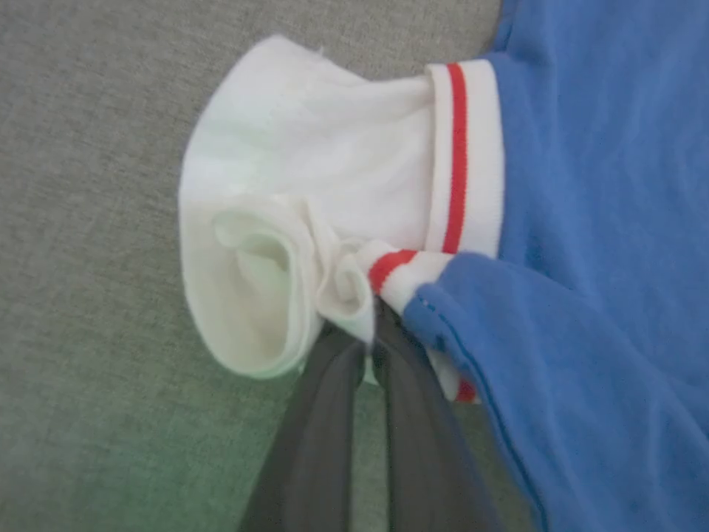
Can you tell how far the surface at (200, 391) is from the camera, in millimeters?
I'd estimate 92 mm.

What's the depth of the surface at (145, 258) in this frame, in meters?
0.093 m from the camera.

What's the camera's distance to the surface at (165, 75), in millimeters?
99 mm, roughly.

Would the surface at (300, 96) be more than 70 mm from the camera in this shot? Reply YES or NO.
YES

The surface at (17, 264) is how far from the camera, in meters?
The surface at (17, 264) sits about 0.088 m away.

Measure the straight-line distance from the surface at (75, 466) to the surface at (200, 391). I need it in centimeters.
roughly 3.4 cm

